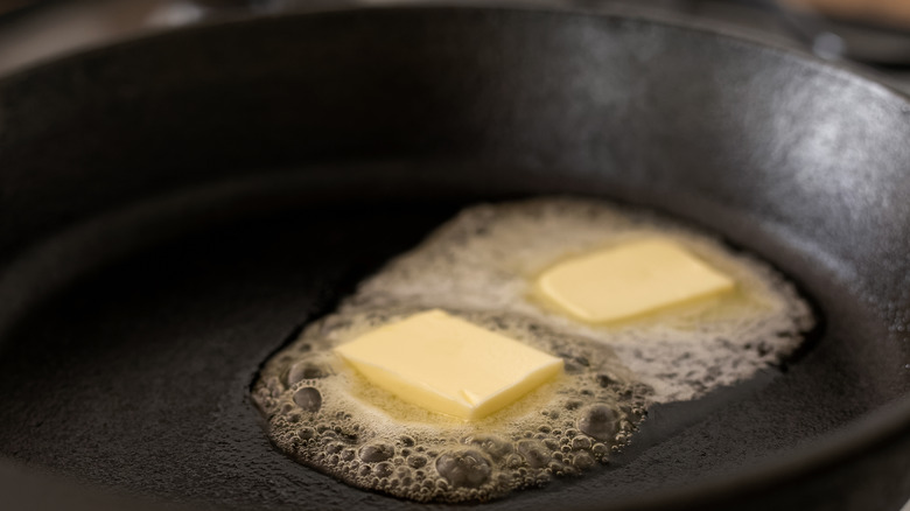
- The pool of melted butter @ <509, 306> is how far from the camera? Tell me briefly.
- About 27.1 centimeters from the camera.
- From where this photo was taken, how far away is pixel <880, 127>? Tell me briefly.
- Close to 28.0 centimeters.
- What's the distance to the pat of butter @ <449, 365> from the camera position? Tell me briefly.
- About 23.9 centimeters from the camera.
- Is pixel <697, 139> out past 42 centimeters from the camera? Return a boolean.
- false
